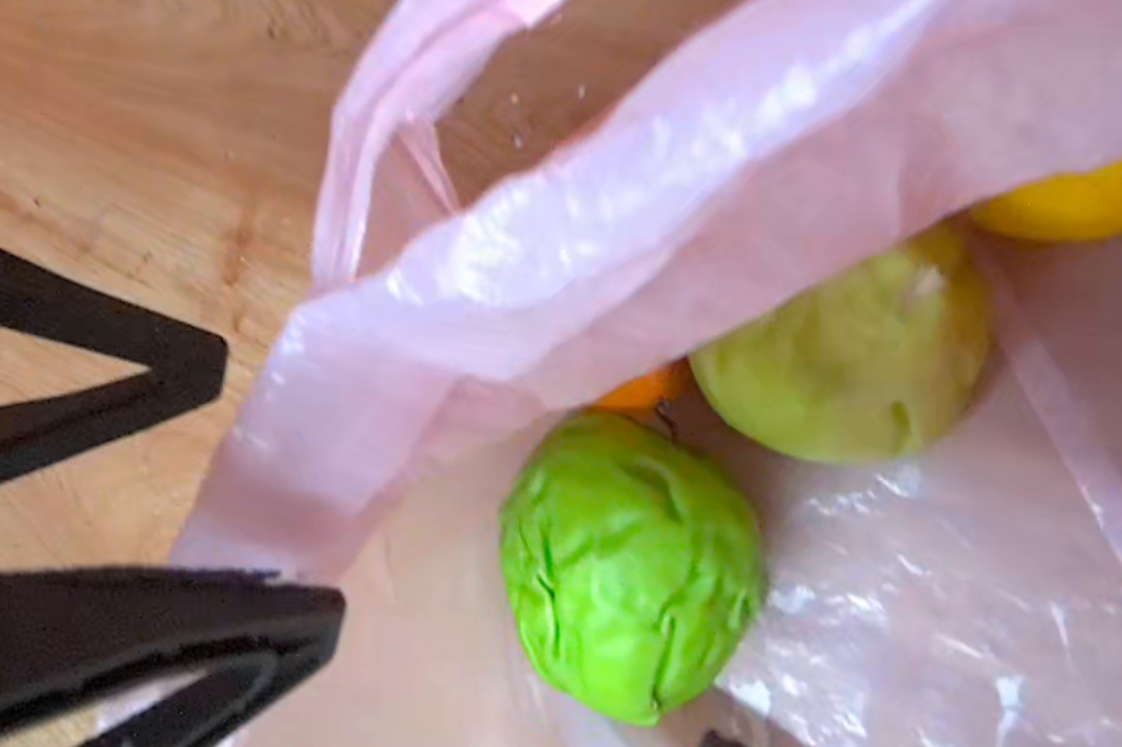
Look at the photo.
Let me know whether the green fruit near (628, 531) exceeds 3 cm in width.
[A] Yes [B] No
A

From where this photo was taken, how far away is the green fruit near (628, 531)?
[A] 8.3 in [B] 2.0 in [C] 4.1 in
A

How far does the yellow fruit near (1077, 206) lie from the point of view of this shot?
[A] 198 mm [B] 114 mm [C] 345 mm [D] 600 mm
A

